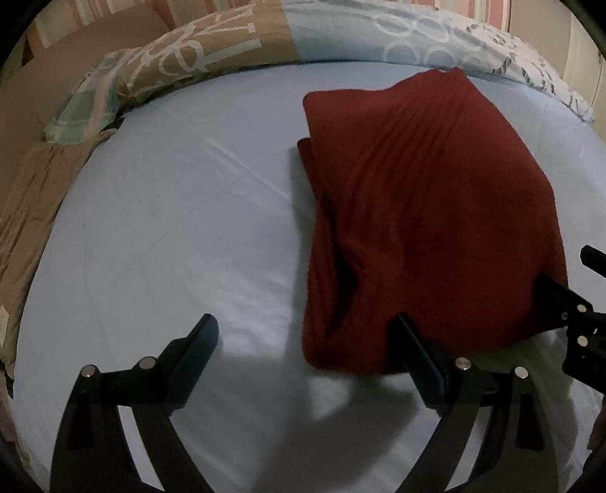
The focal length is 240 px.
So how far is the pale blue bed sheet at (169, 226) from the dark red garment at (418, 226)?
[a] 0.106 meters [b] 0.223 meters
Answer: b
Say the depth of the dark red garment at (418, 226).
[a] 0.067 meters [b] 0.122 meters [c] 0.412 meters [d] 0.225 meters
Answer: b
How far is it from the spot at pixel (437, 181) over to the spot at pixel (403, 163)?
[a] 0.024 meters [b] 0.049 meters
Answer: a
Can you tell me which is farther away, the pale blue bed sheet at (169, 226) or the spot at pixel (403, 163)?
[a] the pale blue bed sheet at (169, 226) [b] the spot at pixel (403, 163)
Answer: a
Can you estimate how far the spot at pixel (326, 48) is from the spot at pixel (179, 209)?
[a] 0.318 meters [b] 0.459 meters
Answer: b
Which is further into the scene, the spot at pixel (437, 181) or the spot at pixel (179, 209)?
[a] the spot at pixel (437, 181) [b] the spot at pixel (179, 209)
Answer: b
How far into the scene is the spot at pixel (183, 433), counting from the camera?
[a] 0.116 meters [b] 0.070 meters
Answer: a
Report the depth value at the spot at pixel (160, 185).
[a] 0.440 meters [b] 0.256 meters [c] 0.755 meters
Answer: b
